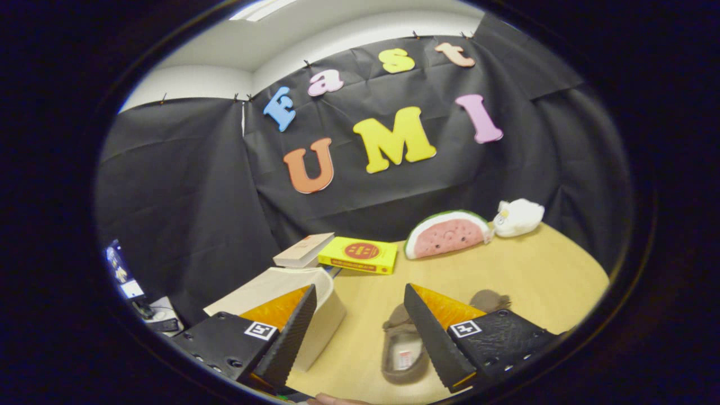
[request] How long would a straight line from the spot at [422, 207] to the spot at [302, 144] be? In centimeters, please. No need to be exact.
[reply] The 3D distance between the spot at [422, 207] and the spot at [302, 144] comes to 81cm.
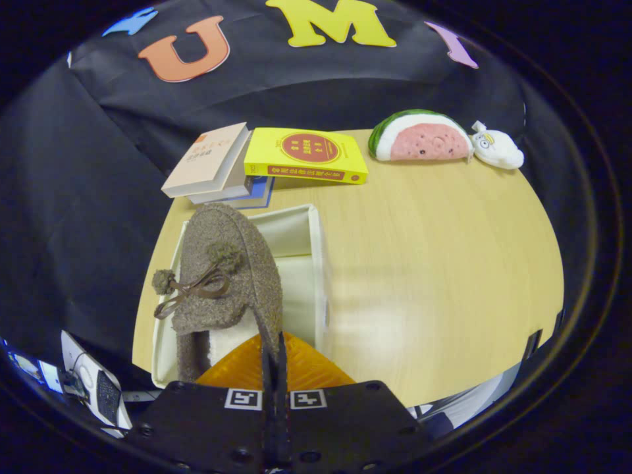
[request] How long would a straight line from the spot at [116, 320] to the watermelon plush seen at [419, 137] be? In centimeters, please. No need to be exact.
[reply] The 3D distance between the spot at [116, 320] and the watermelon plush seen at [419, 137] comes to 128cm.
